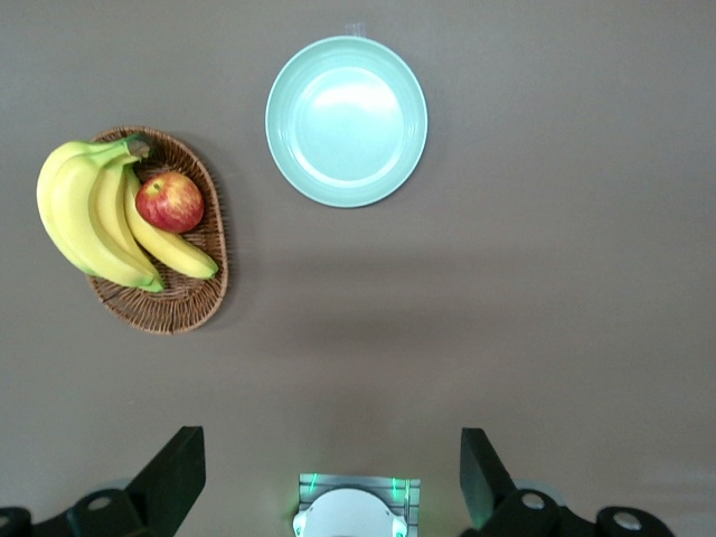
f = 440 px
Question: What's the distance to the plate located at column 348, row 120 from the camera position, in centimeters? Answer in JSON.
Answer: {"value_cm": 54.1}

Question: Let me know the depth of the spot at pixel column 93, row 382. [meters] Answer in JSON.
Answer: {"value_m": 0.677}

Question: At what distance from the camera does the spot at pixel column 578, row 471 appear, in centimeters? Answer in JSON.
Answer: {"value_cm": 66.4}

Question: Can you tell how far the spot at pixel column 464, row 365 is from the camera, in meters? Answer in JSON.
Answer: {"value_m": 0.627}

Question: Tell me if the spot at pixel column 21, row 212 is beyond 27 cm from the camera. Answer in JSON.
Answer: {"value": true}

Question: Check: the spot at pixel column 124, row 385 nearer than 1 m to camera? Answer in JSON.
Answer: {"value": true}

